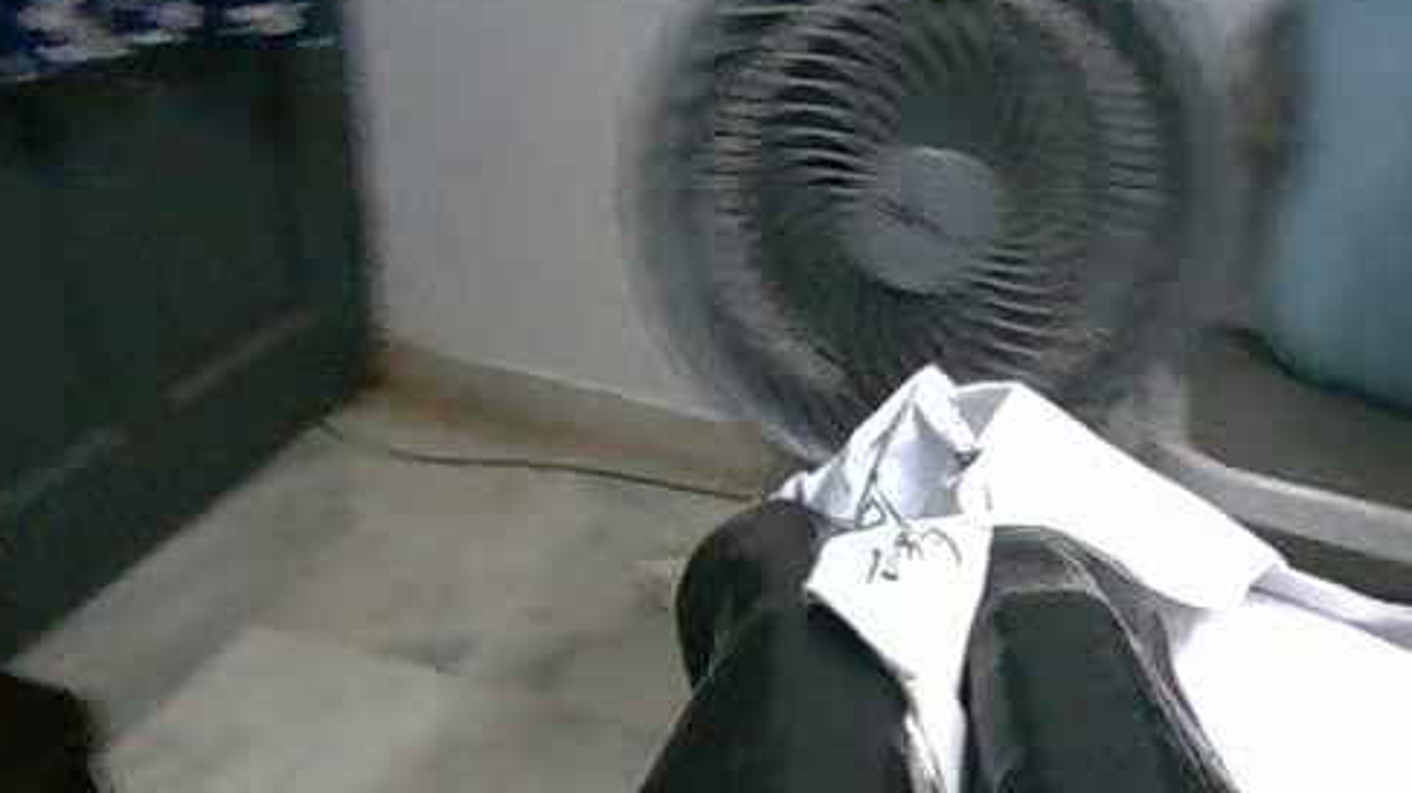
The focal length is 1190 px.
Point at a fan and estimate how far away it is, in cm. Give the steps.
Pixel: (928, 143)
Opposite edges: (635, 198), (1220, 119)
Size in the image = √((1220 - 635)² + (198 - 119)²) = 590 px
Actual size ≈ 25.0 cm
Depth = focal length × actual size / size in the image = 1190 × 25.0 / 590 = 50.4 cm
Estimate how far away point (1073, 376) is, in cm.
52.8
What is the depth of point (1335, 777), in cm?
8.6
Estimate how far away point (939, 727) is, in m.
0.07
